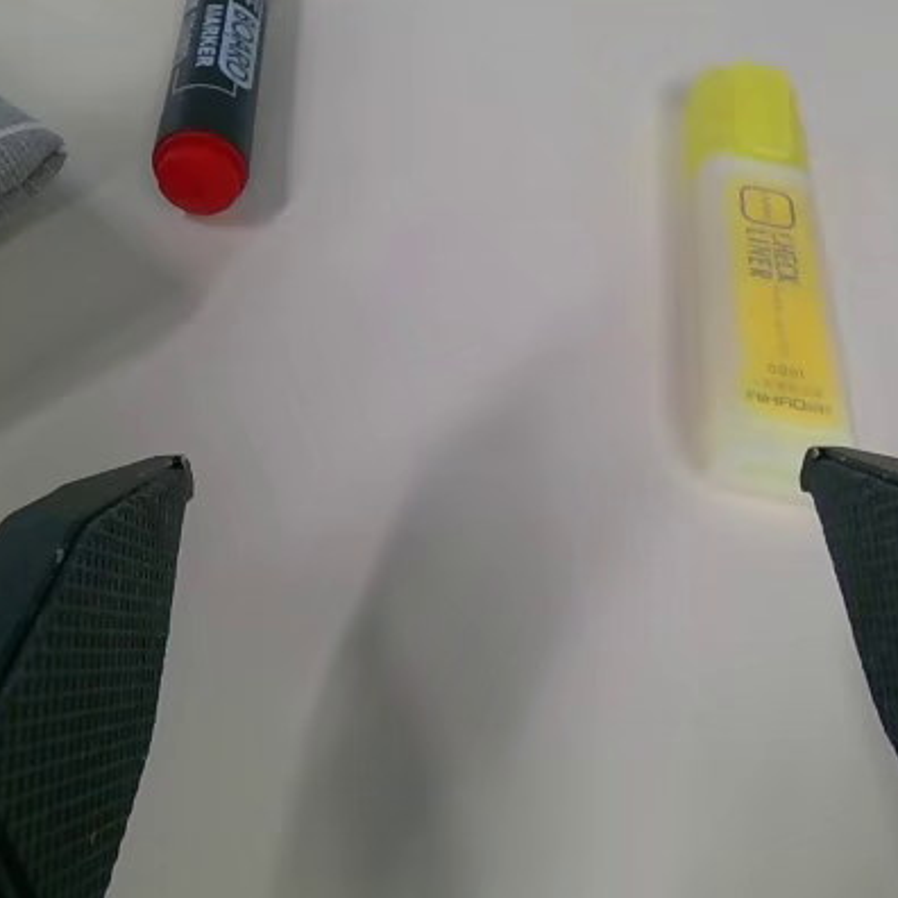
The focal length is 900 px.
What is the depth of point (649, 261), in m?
0.193
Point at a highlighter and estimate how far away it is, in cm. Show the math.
Location: (760, 270)
Opposite edges: (694, 283), (823, 279)
Size in pixels = √((823 − 694)² + (283 − 279)²) = 129 px
Physical size ≈ 2.6 cm
Distance = focal length × physical size ÷ size in pixels = 900 × 2.6 ÷ 129 = 18.1 cm
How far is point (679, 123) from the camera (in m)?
0.224
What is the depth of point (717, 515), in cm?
15.8
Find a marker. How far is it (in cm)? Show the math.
Location: (218, 44)
Opposite edges: (177, 44), (262, 56)
Size in pixels = √((262 − 177)² + (56 − 44)²) = 86 px
Physical size ≈ 1.8 cm
Distance = focal length × physical size ÷ size in pixels = 900 × 1.8 ÷ 86 = 18.8 cm
